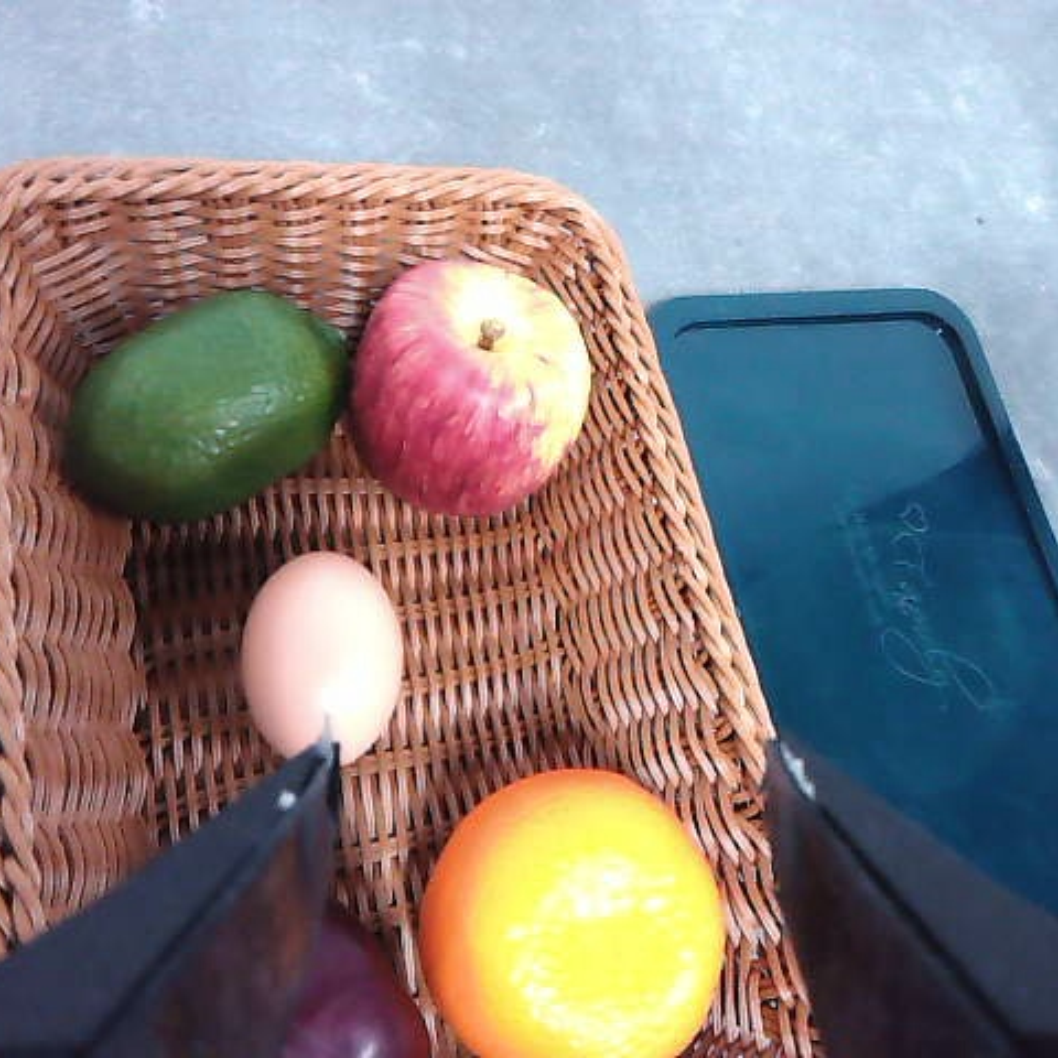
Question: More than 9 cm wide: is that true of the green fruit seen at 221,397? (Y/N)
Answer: N

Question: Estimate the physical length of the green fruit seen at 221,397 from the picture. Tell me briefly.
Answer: Around 8.5 cm long.

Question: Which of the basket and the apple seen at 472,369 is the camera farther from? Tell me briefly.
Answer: The basket, I'd say.

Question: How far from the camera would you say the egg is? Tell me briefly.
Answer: The egg sits about 26.6 cm away.

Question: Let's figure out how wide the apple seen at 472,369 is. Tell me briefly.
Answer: roughly 6.7 cm

